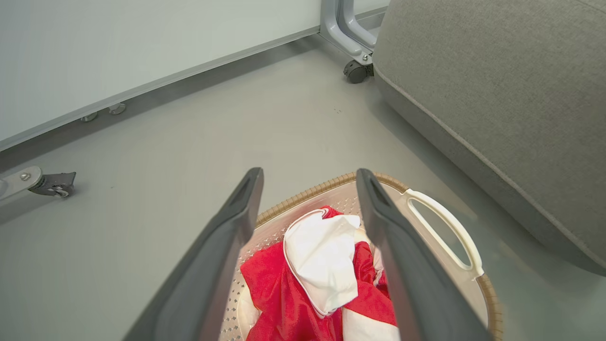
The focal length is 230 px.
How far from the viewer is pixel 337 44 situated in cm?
62.5

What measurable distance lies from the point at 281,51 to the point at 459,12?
0.504 m

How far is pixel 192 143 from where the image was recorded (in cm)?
50.9

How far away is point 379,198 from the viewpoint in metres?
0.088

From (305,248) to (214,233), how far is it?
20.0 cm

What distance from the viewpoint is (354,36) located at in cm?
64.9

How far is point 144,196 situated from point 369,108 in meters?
0.531

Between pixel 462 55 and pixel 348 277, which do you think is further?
pixel 462 55

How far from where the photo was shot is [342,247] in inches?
10.71

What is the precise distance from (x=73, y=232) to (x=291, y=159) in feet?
1.398

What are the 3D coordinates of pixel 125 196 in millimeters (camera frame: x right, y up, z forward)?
(-346, -63, 440)

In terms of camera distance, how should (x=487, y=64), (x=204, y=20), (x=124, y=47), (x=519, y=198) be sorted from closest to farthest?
(x=487, y=64)
(x=519, y=198)
(x=124, y=47)
(x=204, y=20)

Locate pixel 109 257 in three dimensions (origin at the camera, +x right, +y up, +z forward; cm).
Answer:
(-33.0, -16.0, 38.0)

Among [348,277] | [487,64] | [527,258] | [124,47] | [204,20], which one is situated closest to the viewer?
[348,277]

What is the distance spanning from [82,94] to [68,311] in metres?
0.393

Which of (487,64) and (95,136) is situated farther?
(95,136)

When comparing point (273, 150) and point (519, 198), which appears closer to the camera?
point (519, 198)

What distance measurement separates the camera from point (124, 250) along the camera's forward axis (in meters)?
0.386

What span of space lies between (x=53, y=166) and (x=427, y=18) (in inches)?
30.60

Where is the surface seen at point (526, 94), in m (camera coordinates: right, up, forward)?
(0.276, 0.085, 0.273)

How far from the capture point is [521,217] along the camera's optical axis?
359mm

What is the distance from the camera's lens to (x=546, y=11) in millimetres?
237

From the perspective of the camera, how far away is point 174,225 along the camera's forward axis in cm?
41.1
